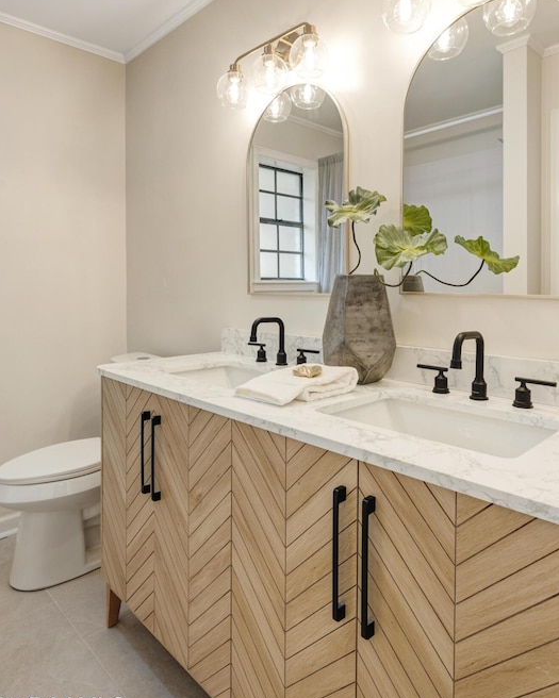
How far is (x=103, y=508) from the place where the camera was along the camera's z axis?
181 centimetres

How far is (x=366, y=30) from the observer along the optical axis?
59.3 inches

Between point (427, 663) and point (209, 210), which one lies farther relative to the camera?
point (209, 210)

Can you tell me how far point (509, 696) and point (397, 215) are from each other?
3.88 ft

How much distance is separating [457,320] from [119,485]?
121 cm

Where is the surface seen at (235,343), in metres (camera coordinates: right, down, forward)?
(-0.18, -0.03, 2.07)

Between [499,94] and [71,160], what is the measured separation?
2.21 metres

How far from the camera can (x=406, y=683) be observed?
85cm

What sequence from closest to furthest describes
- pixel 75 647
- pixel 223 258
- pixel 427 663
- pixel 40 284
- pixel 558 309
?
pixel 427 663 < pixel 558 309 < pixel 75 647 < pixel 223 258 < pixel 40 284

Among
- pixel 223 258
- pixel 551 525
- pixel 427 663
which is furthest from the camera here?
pixel 223 258

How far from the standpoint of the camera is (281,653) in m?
1.07

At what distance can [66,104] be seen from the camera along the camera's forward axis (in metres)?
2.55

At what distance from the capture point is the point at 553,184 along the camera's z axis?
45.8 inches

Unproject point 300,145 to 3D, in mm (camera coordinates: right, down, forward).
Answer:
(79, -754, 1761)

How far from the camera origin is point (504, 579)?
0.70 m

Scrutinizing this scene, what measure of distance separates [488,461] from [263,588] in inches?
23.5

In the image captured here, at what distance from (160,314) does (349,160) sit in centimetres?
138

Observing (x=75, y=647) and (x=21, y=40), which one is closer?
(x=75, y=647)

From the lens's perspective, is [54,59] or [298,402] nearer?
[298,402]

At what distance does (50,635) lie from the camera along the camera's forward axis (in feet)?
5.87

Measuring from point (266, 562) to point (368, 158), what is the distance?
1.21m

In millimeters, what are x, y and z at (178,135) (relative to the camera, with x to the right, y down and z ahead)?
(-498, -1055, 2363)

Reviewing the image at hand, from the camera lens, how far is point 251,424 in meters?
1.10
